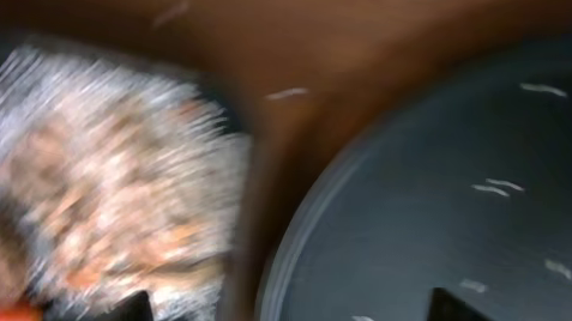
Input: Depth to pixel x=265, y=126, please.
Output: 22 cm.
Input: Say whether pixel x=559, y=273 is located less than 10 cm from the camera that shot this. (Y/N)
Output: N.
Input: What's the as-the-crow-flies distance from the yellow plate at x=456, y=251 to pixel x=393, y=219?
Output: This photo doesn't show any yellow plate.
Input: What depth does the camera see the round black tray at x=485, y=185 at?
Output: 22 cm.
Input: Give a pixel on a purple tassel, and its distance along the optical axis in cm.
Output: I don't see any purple tassel in this image.
